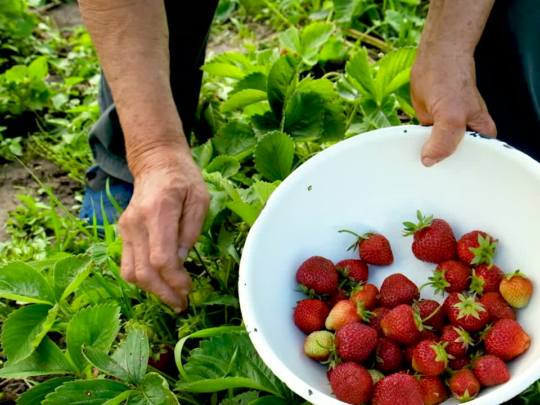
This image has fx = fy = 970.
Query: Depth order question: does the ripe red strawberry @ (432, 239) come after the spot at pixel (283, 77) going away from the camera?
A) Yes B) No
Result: B
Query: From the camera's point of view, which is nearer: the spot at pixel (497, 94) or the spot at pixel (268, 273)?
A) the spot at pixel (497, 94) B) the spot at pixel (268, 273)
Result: B
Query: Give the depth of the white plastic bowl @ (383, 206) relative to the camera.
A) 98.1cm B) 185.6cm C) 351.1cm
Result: A
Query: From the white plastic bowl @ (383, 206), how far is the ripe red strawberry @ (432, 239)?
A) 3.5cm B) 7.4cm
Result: B
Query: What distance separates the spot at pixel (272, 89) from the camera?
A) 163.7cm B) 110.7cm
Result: B
